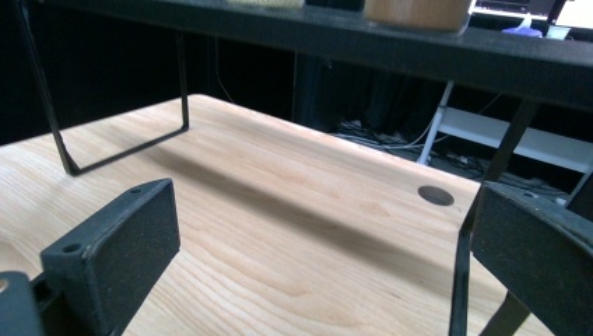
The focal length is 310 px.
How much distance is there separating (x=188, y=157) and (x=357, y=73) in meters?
1.82

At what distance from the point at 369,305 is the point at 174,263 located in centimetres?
18.1

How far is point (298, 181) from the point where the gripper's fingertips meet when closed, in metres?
0.31

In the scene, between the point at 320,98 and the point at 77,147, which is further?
the point at 320,98

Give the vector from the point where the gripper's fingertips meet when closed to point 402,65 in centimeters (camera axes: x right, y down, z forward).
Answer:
(4.1, -5.5, 2.9)

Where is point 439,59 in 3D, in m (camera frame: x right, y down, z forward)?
(0.063, -0.048, 0.133)

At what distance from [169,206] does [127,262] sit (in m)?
0.02

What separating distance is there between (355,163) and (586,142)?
160.1 cm

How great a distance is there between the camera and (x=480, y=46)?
128 mm

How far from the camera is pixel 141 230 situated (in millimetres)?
73

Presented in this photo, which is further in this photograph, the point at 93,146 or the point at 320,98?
the point at 320,98

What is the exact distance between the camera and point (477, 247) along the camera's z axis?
88 mm

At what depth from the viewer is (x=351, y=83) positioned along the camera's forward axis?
2045 mm

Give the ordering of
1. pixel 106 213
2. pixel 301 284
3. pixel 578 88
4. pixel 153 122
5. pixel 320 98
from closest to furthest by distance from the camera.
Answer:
pixel 106 213 → pixel 578 88 → pixel 301 284 → pixel 153 122 → pixel 320 98

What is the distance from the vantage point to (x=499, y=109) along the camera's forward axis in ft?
5.39

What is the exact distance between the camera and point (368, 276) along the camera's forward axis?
291 mm

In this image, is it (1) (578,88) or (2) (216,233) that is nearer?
(1) (578,88)

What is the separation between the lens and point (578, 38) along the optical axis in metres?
1.33

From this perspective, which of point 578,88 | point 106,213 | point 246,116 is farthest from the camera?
point 246,116

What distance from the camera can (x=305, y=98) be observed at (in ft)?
5.24

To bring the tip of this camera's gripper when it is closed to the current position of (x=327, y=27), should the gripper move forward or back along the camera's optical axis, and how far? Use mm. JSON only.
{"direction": "forward", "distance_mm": 38}

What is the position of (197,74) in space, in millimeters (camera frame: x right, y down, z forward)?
(-492, -467, 1522)

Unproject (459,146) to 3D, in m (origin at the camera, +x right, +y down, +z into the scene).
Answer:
(1.035, -0.137, 1.914)

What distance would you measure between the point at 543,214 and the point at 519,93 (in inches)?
3.11

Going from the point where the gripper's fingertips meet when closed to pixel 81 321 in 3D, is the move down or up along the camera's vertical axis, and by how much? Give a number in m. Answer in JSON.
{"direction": "down", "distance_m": 0.023}

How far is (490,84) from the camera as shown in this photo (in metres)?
0.13

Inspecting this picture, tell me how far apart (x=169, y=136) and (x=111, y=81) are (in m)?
0.94
